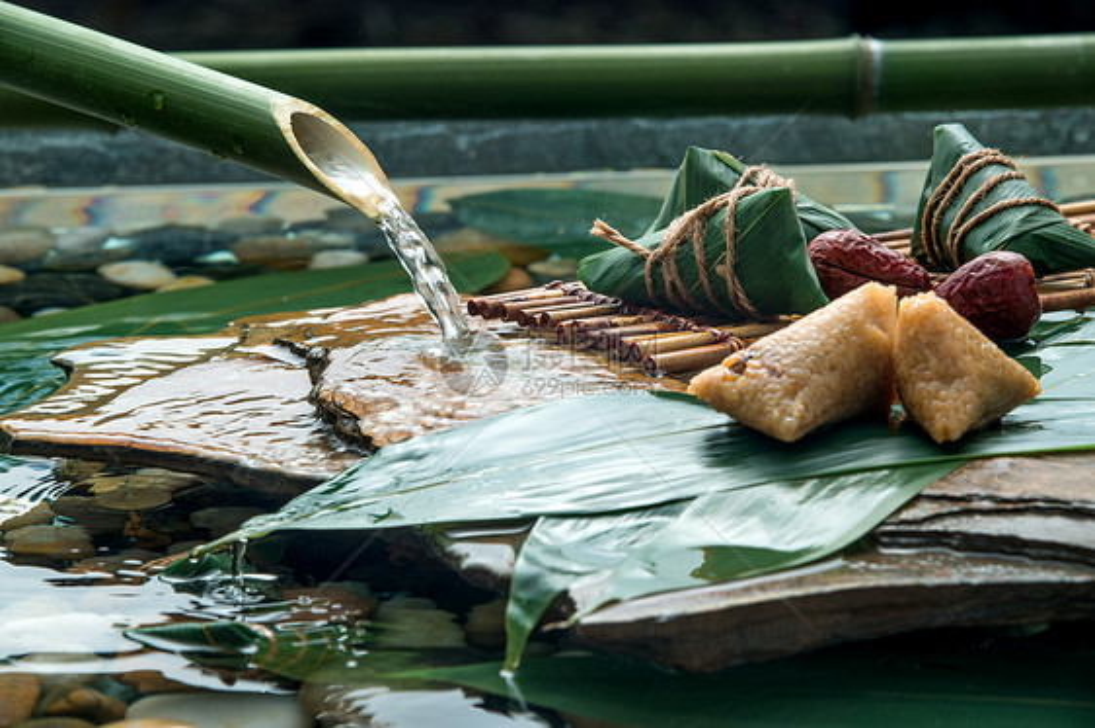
What's the real length of the dried red date at 862,263, longest dimension?
1.6 inches
